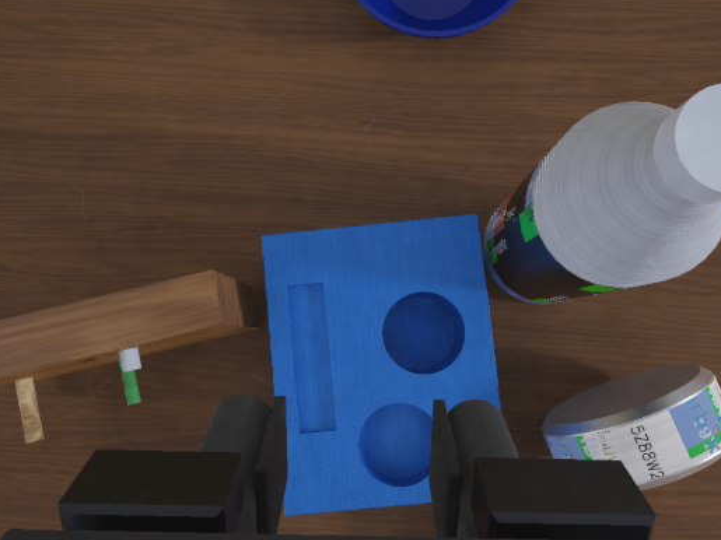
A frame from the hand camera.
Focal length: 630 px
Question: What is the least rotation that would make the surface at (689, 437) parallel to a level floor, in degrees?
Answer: 9 deg

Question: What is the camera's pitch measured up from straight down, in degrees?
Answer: 6 deg

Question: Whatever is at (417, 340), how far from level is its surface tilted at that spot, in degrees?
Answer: 0 deg

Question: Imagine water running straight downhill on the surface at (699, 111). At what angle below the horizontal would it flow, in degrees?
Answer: 0 deg

